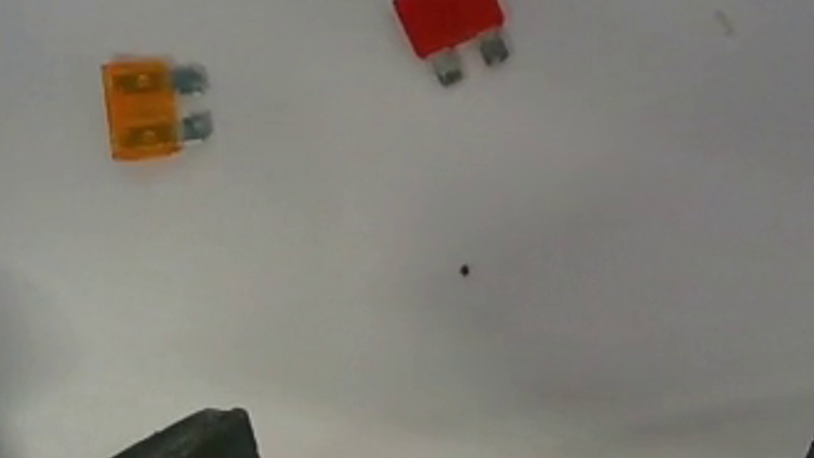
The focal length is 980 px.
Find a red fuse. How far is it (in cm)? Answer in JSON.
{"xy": [456, 11], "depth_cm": 18.8}
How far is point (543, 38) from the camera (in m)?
0.190
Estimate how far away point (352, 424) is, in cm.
19.5
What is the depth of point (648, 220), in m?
0.193
